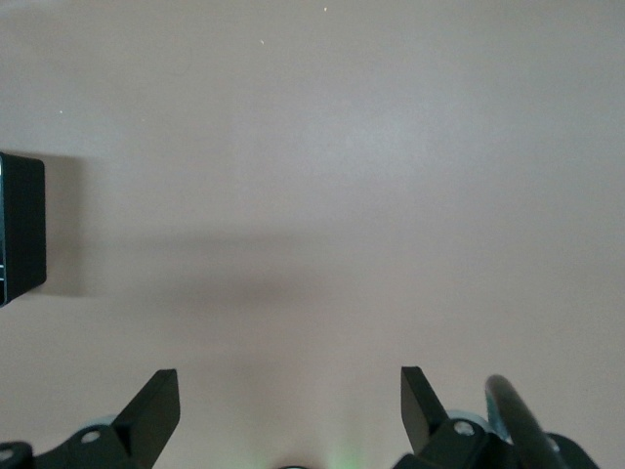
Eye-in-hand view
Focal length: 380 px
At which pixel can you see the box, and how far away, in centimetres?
(x=20, y=225), 58.9 cm

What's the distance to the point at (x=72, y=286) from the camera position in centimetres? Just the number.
68.5

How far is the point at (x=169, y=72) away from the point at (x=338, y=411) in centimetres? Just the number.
68.0

